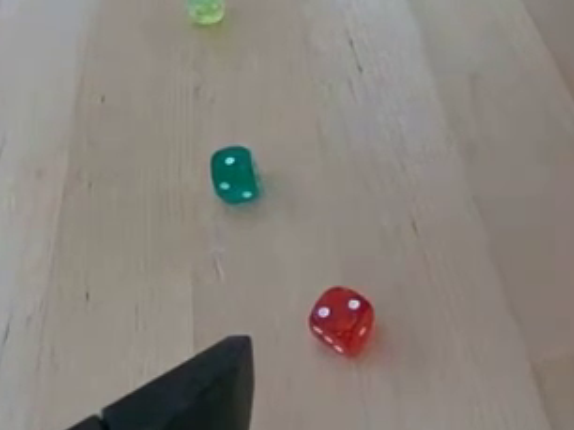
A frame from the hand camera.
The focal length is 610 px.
Question: Which has more distance from the camera: the dice near (344, 312) or the green die near (235, 171)?
Answer: green die

Question: Tell me if the dice near (344, 312) would slide into a 0.7 cm opening without touching the sides. Yes or no?
Answer: no

